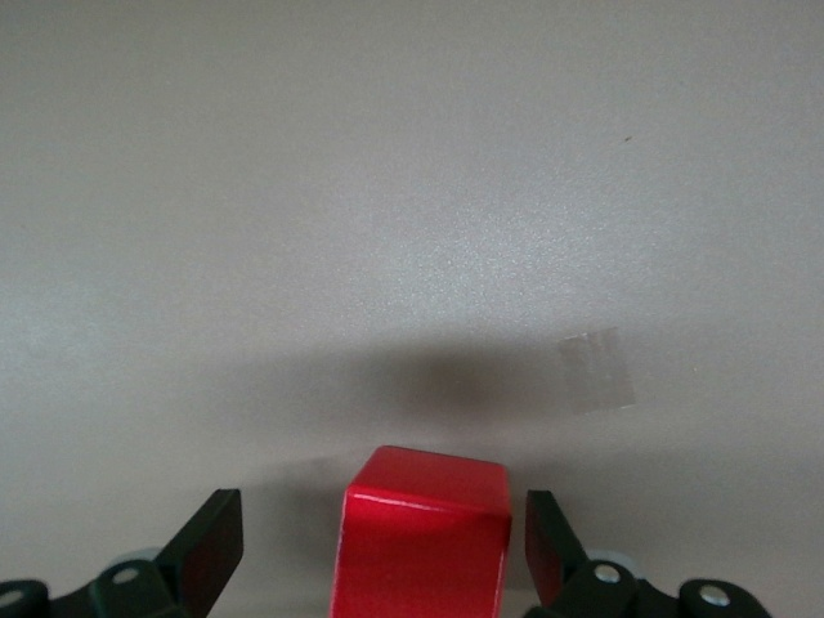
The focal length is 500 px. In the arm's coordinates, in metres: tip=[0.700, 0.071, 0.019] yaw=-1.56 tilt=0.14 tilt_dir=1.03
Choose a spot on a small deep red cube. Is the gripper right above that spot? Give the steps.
Small deep red cube: pixel (424, 533)
Spot straight below the gripper: (384, 503)
Error right in the picture ≈ 0.015 m
Error up in the picture ≈ -0.002 m
Picture right, in the arm's axes = (cos(yaw), sin(yaw)) = (cos(-1.56), sin(-1.56)) = (0.011, -1.000)
Picture up, in the arm's axes = (-sin(yaw), cos(yaw)) = (1.000, 0.011)
Move = error right × picture right + error up × picture up = 0.015 × (0.011, -1.000) + (-0.002) × (1.000, 0.011) = (-0.002, -0.015) m
Goal = tip + move = (0.700, 0.071) + (-0.002, -0.015) = (0.698, 0.056) m
Distance to move = √((-0.002)² + (-0.015)²) = 0.015 m
Lined up (within 0.02 m)? 0.015 < 0.02, so yes
